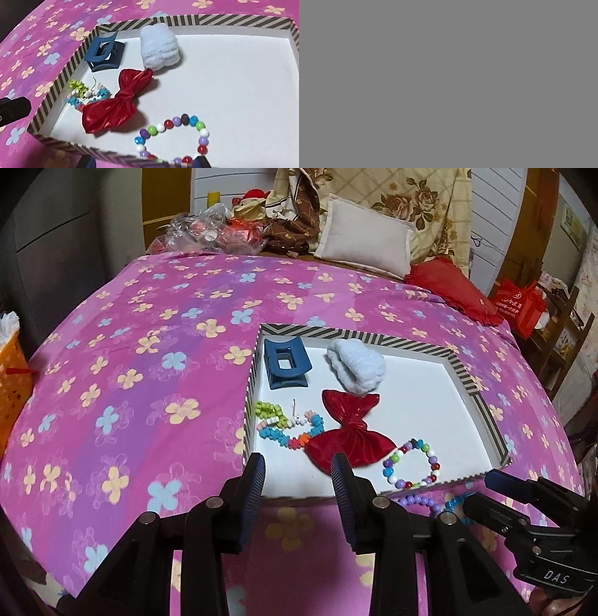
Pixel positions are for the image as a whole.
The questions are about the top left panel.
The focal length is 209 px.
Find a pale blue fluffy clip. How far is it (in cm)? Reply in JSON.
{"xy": [160, 50], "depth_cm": 25.1}
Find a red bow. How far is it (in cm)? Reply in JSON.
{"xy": [117, 106], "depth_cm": 23.6}
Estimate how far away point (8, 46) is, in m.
0.610
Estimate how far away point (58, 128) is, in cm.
27.0
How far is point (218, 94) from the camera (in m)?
0.227
